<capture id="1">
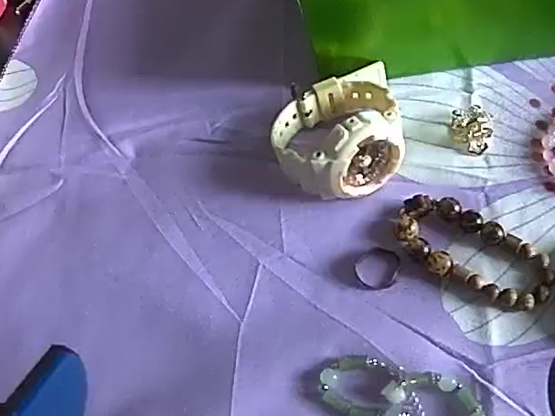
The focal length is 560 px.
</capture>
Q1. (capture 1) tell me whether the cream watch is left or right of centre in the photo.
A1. right

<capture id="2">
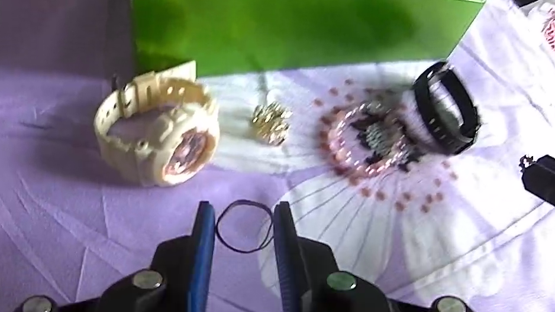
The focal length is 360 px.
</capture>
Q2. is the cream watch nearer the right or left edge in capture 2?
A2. left

